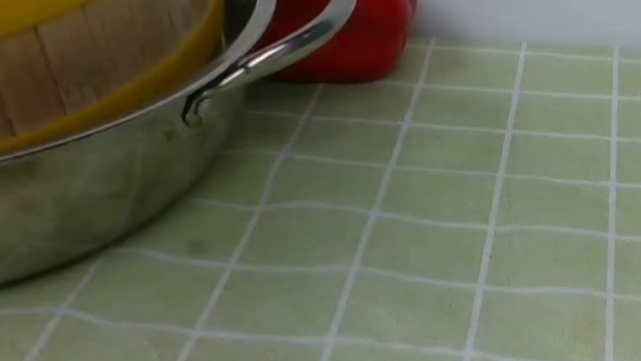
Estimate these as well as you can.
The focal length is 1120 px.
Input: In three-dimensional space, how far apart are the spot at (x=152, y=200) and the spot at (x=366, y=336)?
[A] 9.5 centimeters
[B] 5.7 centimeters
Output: A
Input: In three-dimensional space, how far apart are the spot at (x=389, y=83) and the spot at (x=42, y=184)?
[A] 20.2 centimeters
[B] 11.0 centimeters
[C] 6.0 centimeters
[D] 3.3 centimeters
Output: A
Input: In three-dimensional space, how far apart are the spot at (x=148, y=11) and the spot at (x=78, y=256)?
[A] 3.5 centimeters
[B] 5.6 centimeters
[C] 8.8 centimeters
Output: C
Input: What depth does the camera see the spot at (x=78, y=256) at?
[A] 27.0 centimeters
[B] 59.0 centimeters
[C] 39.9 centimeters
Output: C
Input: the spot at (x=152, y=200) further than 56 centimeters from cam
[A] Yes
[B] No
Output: B
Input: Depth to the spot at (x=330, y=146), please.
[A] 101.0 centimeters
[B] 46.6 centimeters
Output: B
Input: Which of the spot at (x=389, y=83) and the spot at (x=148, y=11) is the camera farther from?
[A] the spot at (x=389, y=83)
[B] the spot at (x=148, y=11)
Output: A
